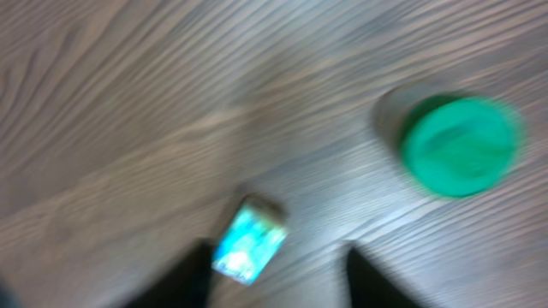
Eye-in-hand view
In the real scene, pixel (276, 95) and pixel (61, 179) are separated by twenty-five centimetres, point to point.
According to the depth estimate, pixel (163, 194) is twenty-nine centimetres from the camera.
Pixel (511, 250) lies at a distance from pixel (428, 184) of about twenty centimetres.
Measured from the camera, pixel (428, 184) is eighteen centimetres away.
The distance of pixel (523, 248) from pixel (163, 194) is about thirty-eight centimetres.
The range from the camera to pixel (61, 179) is twenty-nine centimetres.
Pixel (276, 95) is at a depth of twenty-five centimetres.
